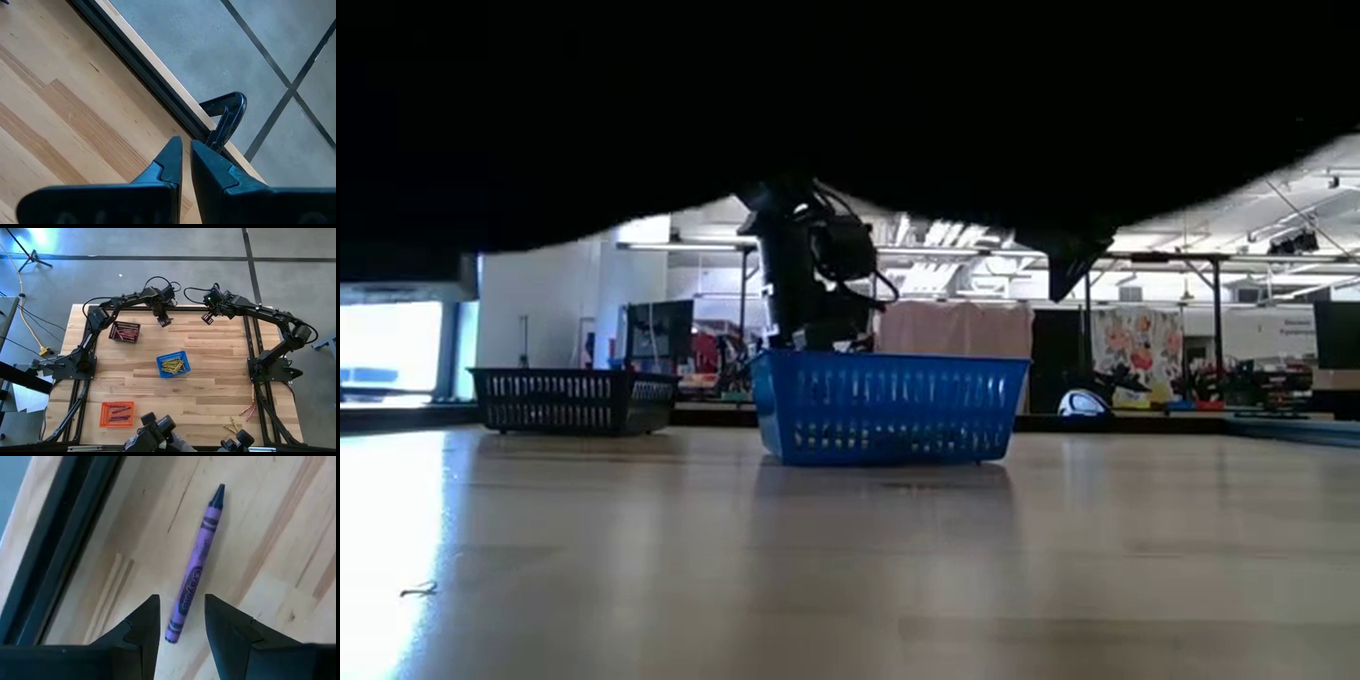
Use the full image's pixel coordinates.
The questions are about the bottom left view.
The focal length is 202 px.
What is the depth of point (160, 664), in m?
0.12
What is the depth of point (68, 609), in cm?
11.8
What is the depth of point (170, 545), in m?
0.11
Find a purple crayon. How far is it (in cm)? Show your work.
Pixel: (192, 574)
Endpoints: (170, 641), (222, 484)
Apparent size = √((222 − 170)² + (641 − 484)²) = 165 px
Physical size ≈ 9.3 cm
Distance = focal length × physical size / apparent size = 202 × 9.3 / 165 = 11.4 cm
